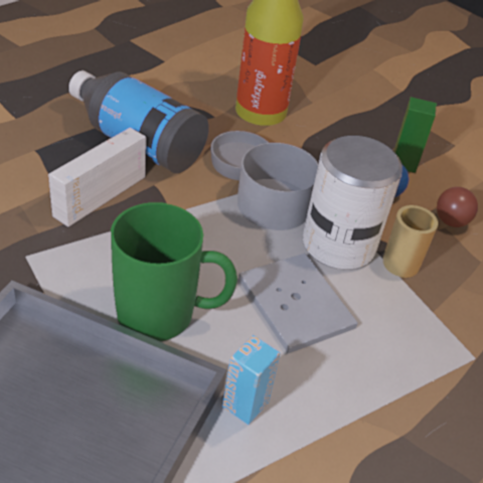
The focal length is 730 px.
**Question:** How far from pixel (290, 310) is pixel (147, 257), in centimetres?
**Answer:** 13.3 cm.

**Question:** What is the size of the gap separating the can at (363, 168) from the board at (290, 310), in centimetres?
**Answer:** 0.6 cm.

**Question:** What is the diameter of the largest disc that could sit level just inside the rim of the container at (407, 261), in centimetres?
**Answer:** 3.2 cm.

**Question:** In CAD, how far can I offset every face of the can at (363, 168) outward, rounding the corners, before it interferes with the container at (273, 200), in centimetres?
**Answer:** 0.7 cm.

